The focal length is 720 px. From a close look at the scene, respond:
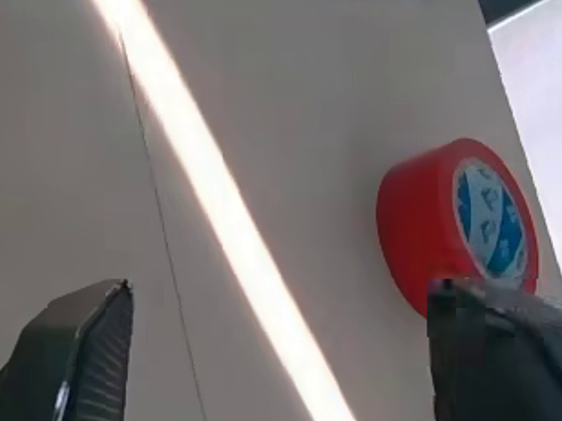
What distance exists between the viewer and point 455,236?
1.283ft

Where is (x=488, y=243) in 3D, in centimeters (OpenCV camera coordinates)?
(11.5, 1.9, 41.6)

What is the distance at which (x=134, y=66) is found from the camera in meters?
0.31

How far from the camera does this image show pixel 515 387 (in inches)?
2.90

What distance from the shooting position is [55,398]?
0.07 m

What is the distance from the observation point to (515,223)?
0.45 meters

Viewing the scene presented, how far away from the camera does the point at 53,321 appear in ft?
0.25

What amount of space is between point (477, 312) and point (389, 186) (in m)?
0.34

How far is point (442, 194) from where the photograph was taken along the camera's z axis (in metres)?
0.40

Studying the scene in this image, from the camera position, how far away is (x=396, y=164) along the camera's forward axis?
442 mm

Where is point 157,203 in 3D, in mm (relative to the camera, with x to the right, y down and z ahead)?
(-52, -3, 299)

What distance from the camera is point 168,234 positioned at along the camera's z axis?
0.30m

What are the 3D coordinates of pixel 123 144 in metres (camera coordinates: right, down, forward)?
(-0.065, -0.027, 0.293)
